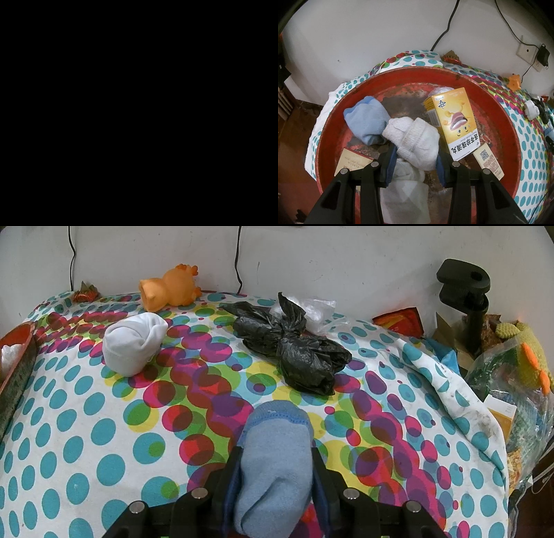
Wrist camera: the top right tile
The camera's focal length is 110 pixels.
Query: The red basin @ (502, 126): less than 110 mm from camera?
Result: No
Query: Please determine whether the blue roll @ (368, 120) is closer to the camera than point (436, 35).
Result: Yes
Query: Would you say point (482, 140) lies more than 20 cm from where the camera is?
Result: No
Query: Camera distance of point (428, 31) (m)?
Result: 0.241 m
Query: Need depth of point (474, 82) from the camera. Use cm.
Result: 18.0 cm
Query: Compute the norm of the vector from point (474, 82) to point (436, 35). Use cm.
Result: 19.7 cm
